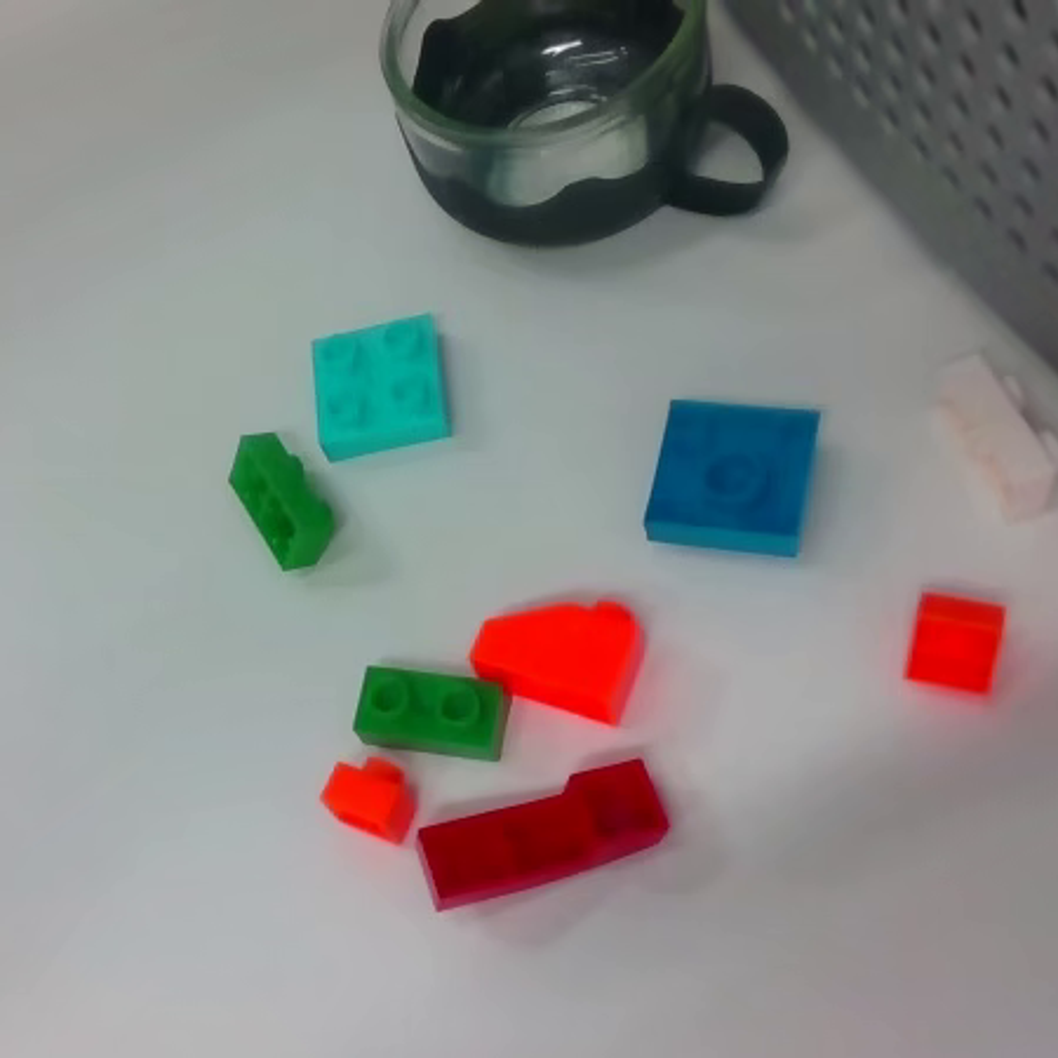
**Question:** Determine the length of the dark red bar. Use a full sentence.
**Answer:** The physical length of the dark red bar comes to roughly 5.0 cm.

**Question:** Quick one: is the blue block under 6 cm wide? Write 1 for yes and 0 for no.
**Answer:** 1

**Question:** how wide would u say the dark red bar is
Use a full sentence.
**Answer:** The real-world width of the dark red bar is close to 1.7 cm.

